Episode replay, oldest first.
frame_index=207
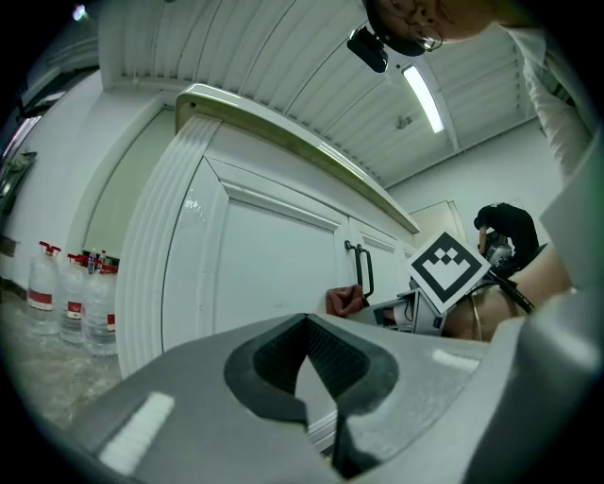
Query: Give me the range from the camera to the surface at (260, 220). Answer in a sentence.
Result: That's 18.7 cm.
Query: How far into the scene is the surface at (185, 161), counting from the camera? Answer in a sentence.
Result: It's roughly 13.3 cm from the lens.
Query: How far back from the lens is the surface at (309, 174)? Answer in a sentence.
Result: The surface at (309, 174) sits about 26.6 cm away.
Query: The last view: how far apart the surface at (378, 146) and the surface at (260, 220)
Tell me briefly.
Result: Best guess: 305.7 cm.
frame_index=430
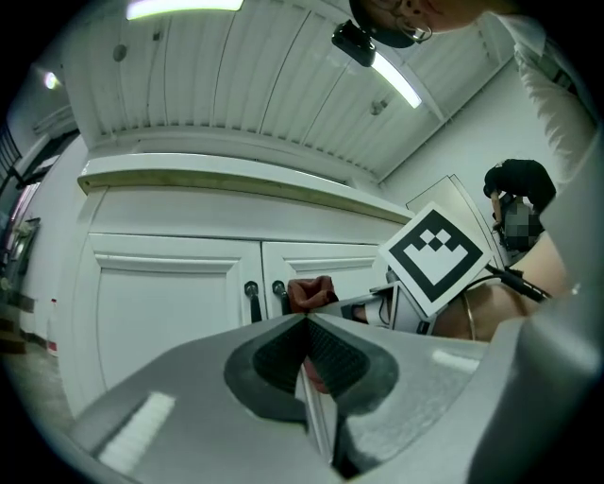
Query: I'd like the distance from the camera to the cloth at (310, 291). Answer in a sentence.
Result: The camera is 17.8 cm from the cloth at (310, 291).
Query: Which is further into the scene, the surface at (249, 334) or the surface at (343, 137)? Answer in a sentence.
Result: The surface at (343, 137) is more distant.
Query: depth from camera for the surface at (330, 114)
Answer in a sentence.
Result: I'd estimate 168.8 cm.
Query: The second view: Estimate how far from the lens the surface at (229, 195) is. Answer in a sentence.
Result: It's about 22.4 cm away.
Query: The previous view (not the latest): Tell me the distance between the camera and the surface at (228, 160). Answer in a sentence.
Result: The depth is 17.1 cm.
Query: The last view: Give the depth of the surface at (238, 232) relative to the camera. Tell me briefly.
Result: Around 20.5 cm.
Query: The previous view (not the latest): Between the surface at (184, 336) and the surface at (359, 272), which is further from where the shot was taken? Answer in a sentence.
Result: The surface at (359, 272) is farther.
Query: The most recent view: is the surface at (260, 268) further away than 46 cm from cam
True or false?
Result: false
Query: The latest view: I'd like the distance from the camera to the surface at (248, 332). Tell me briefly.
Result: 7.5 cm.
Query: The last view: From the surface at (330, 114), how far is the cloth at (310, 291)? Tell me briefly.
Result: Around 253.0 cm.
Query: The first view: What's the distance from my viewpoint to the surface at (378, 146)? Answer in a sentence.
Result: The surface at (378, 146) sits about 218.7 cm away.
